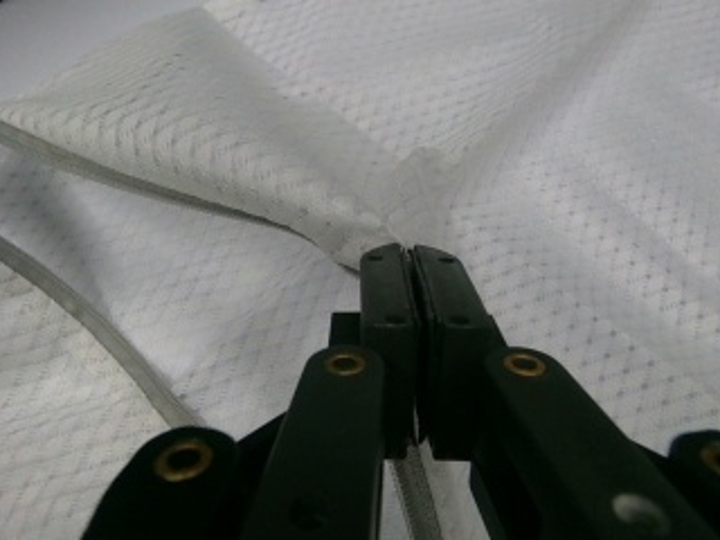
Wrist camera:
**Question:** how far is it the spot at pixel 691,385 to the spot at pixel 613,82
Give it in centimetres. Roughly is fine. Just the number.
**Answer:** 14

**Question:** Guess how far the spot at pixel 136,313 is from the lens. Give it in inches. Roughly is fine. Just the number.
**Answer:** 7

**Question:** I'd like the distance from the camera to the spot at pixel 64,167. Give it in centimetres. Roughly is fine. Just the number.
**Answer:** 19

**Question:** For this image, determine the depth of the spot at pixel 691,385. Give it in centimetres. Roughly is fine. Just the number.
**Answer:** 17

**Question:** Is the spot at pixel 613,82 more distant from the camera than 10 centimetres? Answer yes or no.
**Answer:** Yes

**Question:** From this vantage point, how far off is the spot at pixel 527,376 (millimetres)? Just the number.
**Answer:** 71

